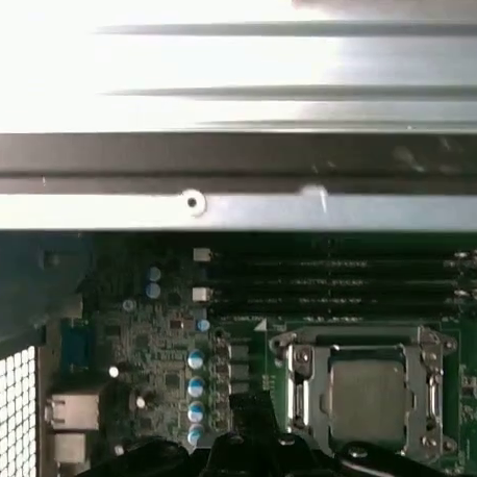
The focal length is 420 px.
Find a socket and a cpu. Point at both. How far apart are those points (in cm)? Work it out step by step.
Socket: pixel (296, 386), depth ≈ 22.3 cm
Cpu: pixel (369, 396), depth ≈ 21.8 cm
Difference in the image plane ≈ 3.8 cm
Depth difference = 22.3 - 21.8 = 0.5 cm
Straight-line distance = √(difference in the image plane² + depth difference²) = √(3.8² + 0.5²) = 3.8 cm
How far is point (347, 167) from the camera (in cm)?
7.7
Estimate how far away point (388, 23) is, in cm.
25.1
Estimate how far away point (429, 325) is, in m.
0.226
